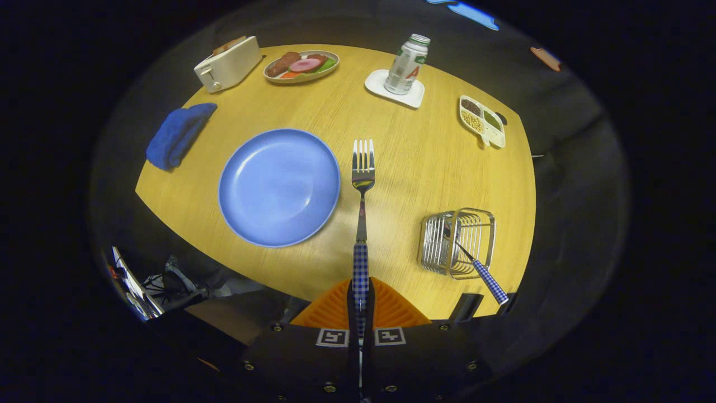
Query: How much distance separates the camera from the surface at (271, 102) (centimeters)? Round it.
Result: 29 cm.
Query: Distance of the blue plate at (279, 187) from the lens (centimeters)? Round it.
Result: 26 cm.
Query: From the blue plate at (279, 187), how far is the round wooden table at (419, 162) (centimeters)? Round it.
Result: 24 cm.
Query: How much distance separates the camera from the round wooden table at (419, 162) (centimeters)? Round it.
Result: 30 cm.
